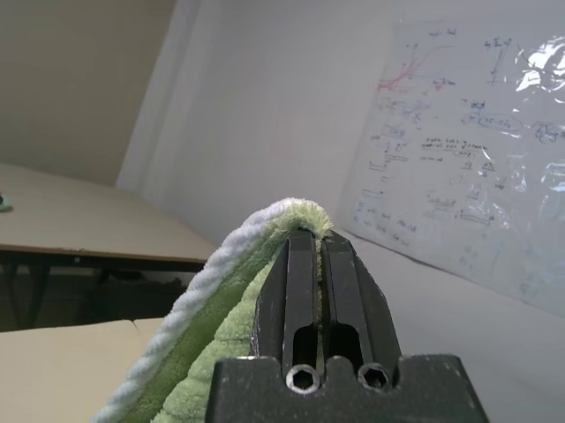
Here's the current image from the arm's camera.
### Estimate the true distance between pixel (187,211) and pixel (437,19). (Unit: meters) A rough figure will do. Format: JSON
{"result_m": 1.6}

### Does pixel (276,29) lie farther from the camera than pixel (482,81)? Format: JSON
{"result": true}

### Find the depth of pixel (430,154). (Unit: meters) A rough figure will do. Format: JSON
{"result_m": 1.2}

### Depth of pixel (437,19) from the viewer? (Unit: meters) A rough figure will do. Format: JSON
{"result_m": 1.3}

